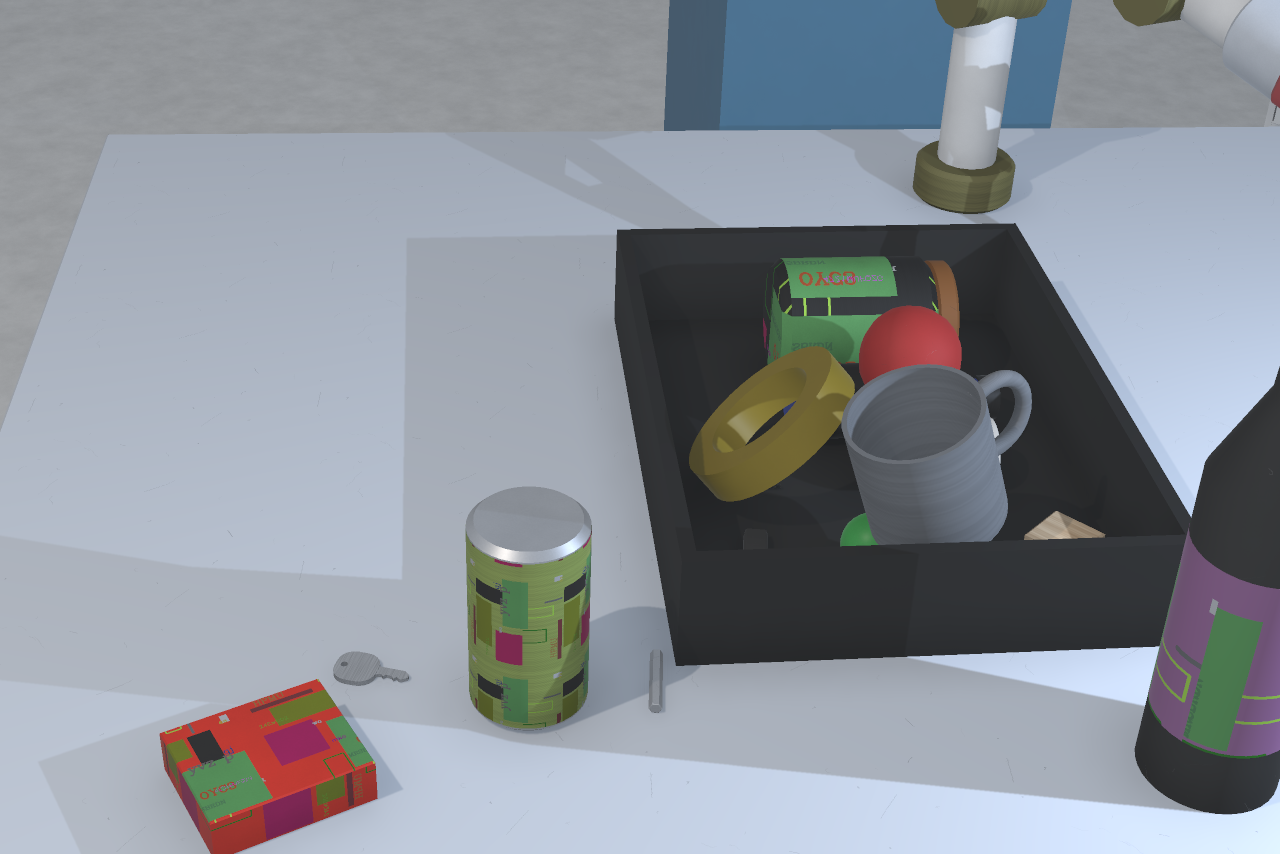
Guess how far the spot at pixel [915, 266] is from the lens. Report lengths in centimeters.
Maybe 127 centimetres.

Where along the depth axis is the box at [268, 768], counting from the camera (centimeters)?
It's about 93 centimetres away.

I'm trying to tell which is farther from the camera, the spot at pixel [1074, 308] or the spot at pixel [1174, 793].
The spot at pixel [1074, 308], it's more distant.

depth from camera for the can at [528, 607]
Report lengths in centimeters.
Around 94 centimetres.

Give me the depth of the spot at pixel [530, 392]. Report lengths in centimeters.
128 centimetres, roughly.

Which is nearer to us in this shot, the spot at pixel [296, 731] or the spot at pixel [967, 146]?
The spot at pixel [296, 731] is in front.

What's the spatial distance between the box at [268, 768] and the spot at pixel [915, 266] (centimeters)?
Around 59 centimetres.

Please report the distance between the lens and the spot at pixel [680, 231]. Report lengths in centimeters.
Estimated at 134 centimetres.

